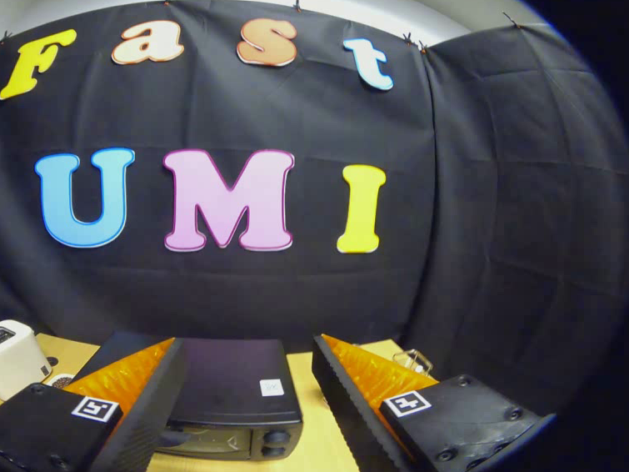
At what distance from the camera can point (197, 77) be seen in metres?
0.63

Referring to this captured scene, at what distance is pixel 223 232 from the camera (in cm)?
73.8

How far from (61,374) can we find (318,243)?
2.718 ft

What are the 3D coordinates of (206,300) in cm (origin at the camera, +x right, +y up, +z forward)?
(-31.2, -22.3, 74.1)

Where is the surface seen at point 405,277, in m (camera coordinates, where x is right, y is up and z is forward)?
(0.357, -0.178, 1.008)

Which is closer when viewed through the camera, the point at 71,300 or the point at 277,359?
the point at 277,359

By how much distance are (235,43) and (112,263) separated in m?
0.90

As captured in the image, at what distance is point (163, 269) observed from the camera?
0.69m

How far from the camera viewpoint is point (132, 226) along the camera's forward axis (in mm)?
636

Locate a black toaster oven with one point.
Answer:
(237, 398)

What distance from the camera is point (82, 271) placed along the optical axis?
1.919 feet

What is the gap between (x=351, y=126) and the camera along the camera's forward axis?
0.85m

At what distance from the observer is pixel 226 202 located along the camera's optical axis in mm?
728

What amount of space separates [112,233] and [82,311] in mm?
322

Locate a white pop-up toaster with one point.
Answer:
(1, 355)

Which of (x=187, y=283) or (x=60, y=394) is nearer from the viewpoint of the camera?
(x=60, y=394)

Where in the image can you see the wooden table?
[317,456]

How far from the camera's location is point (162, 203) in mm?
661

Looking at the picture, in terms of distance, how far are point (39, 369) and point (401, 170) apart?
1.27 metres

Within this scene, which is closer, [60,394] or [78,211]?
[60,394]
